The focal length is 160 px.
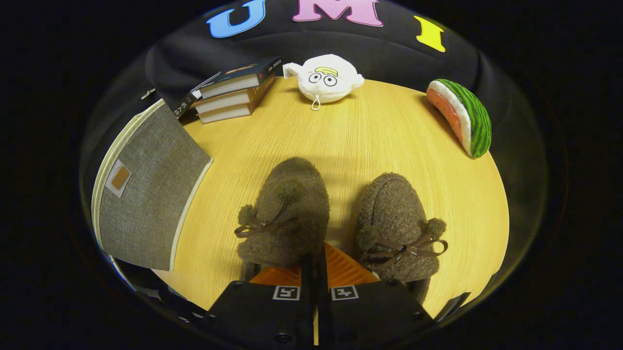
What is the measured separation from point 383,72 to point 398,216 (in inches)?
27.61

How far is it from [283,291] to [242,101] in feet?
1.258

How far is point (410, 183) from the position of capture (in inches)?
8.41

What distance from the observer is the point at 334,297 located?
0.188 feet

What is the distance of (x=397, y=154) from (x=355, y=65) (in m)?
0.544

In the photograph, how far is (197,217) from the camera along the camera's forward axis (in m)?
0.198

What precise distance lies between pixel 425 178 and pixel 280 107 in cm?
35.5

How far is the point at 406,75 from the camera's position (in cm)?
46.3

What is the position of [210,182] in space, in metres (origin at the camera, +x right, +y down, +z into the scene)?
(-0.184, 0.002, 0.233)

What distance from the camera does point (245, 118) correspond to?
0.328 meters

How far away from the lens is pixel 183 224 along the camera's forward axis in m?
0.190

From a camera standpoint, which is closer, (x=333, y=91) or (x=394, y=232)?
(x=394, y=232)

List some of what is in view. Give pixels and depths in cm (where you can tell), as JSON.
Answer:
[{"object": "storage box", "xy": [146, 186]}, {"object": "books", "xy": [233, 96], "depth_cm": 26.9}, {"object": "white plush", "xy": [327, 78], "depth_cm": 27.1}, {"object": "worktop", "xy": [370, 141], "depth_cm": 26.5}]

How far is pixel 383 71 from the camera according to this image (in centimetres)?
47.7

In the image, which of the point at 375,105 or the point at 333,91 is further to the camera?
the point at 375,105

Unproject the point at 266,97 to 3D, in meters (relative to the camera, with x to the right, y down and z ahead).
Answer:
(-0.141, -0.270, 0.377)

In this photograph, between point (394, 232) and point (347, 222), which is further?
point (347, 222)

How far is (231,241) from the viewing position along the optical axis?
7.12 inches
